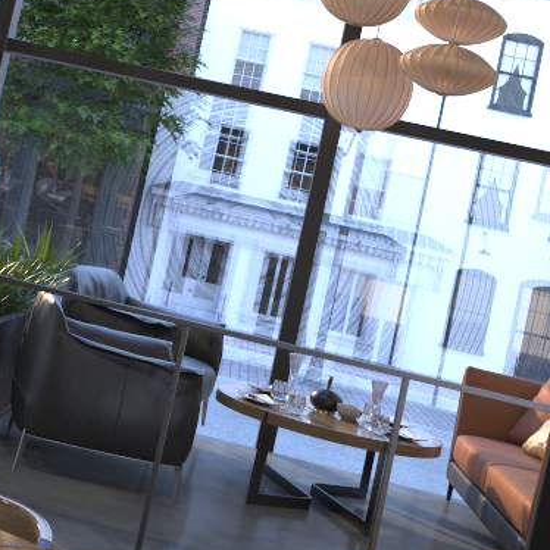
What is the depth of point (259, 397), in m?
6.162
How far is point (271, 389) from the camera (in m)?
6.633
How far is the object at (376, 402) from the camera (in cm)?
609.3
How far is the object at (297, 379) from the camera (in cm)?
654.6
